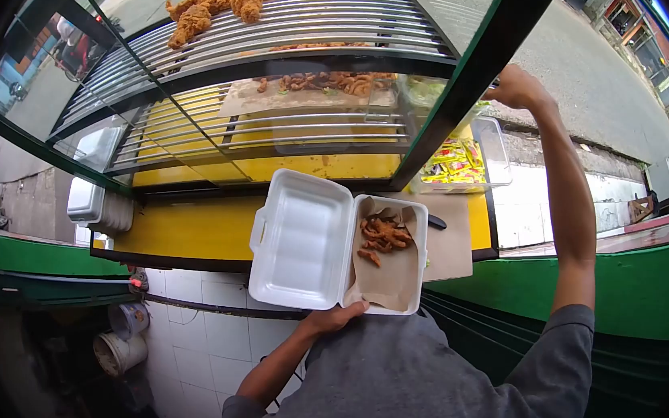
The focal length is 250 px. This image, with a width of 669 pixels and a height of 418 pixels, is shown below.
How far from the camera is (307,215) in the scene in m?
0.38

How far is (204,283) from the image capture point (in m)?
1.28

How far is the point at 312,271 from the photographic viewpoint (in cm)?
36.2

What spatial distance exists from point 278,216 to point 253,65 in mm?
267

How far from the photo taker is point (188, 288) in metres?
1.28

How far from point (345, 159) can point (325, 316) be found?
0.31m

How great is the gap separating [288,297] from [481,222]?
0.45 meters

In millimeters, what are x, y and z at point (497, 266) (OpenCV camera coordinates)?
(482, 172, 602)

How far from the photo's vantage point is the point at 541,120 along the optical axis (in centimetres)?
22.2

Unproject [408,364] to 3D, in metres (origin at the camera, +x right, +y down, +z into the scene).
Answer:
(0.085, 0.182, 0.238)

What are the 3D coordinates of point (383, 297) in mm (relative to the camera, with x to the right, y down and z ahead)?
(78, 143, 376)

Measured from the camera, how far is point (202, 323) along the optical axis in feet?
4.11

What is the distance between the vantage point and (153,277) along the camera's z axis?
1.27 metres

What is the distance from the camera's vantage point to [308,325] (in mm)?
362

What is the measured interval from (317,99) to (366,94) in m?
0.10

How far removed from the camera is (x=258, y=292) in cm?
31.0
